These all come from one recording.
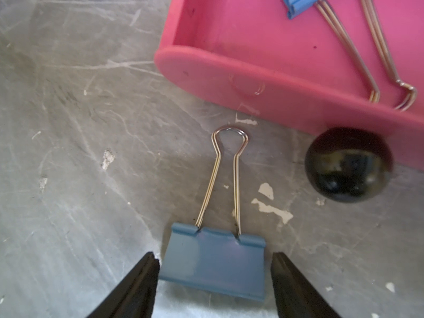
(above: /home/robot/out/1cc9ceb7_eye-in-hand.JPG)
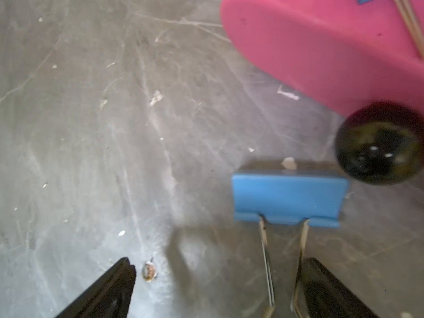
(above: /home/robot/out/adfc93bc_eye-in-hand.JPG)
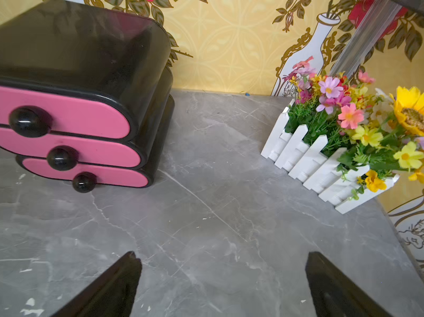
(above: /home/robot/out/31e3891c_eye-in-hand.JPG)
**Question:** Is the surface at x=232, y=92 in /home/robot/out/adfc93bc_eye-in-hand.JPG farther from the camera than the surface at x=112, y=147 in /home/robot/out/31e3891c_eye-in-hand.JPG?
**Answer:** Nope.

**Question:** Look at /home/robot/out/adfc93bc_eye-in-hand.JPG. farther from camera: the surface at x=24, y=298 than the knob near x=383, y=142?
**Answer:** Yep.

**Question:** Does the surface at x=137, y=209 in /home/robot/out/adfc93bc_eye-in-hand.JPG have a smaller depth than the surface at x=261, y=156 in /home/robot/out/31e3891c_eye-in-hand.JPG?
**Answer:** Yep.

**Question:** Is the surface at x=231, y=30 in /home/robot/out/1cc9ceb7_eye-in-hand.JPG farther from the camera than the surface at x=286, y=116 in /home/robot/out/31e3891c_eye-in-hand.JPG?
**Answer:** Nope.

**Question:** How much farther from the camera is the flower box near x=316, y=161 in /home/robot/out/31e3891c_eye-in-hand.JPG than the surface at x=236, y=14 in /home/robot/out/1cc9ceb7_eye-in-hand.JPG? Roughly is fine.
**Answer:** 9 inches.

